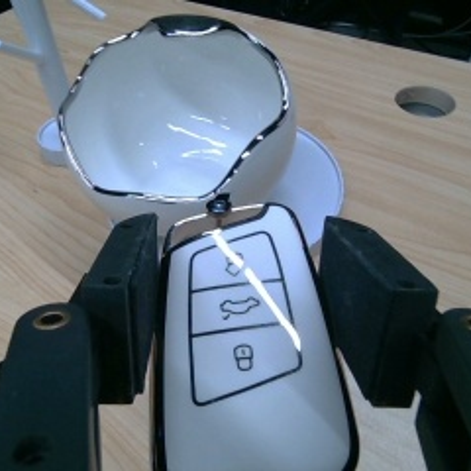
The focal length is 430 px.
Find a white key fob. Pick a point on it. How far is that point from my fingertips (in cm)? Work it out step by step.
Where the fingertips would meet: at (239, 260), depth: about 11.2 cm
White key fob: at (254, 413), depth: about 8.1 cm
Ahead = object depth - fingertip depth = 8.1 - 11.2 = -3.1 cm
Right of the fingertips: about 0.0 cm
Down from the fingertips: about 2.7 cm
Total distance = sqrt(ahead^2 + right^2 + down^2) = sqrt((-3.1)^2 + 0.0^2 + 2.7^2) = 4.1 cm
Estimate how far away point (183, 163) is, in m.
0.28
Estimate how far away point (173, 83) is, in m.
0.29
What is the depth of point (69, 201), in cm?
32.3
